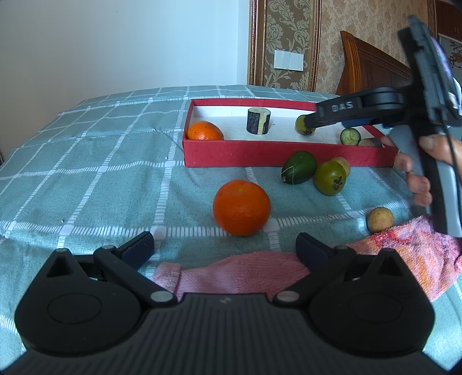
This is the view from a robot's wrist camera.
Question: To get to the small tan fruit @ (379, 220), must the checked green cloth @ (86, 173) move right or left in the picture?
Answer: right

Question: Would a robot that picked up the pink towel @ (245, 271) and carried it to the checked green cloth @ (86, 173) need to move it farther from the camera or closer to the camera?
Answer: farther

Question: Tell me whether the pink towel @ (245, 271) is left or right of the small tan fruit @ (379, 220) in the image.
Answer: left

